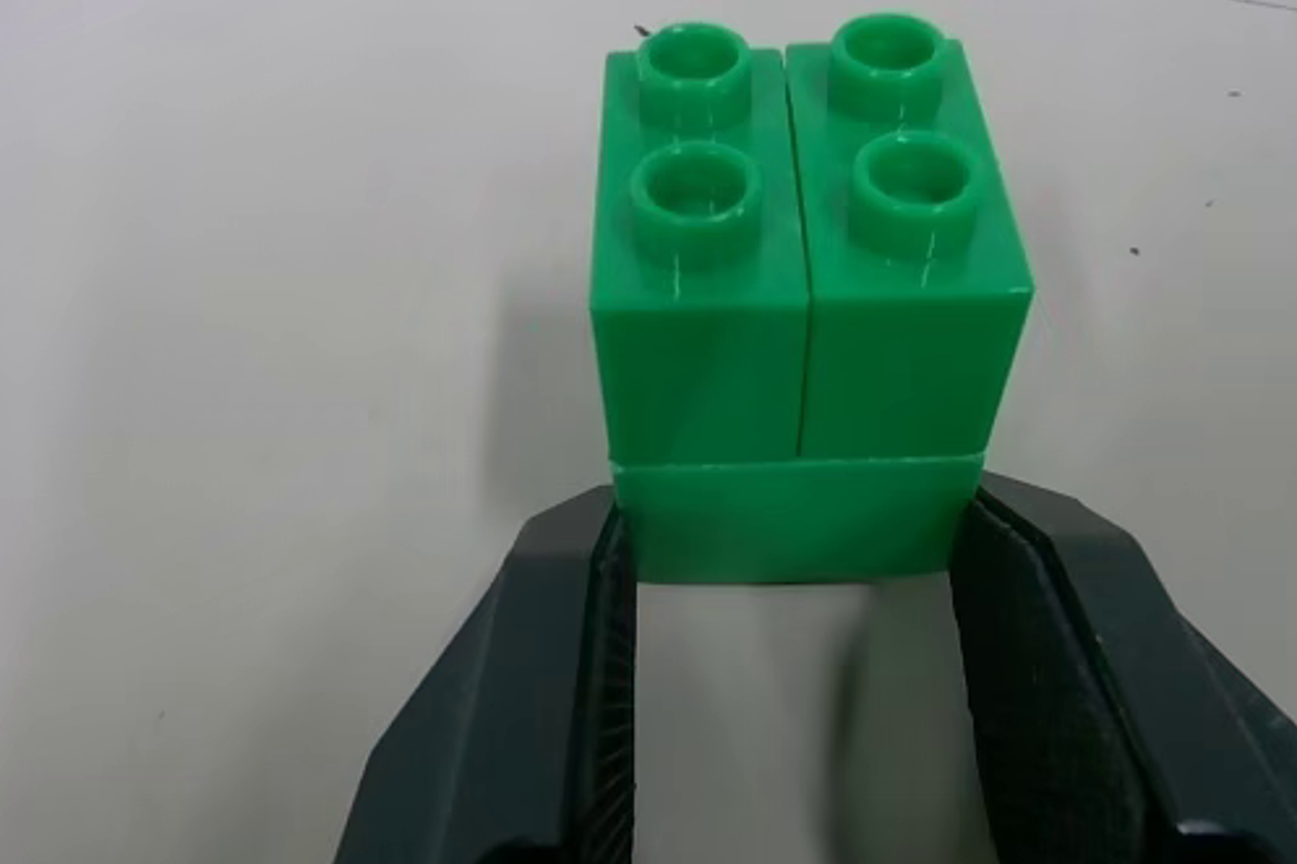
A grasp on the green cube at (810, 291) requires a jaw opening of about 3.2 cm.
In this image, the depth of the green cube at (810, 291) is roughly 7.6 cm.
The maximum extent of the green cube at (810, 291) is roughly 4.9 cm.
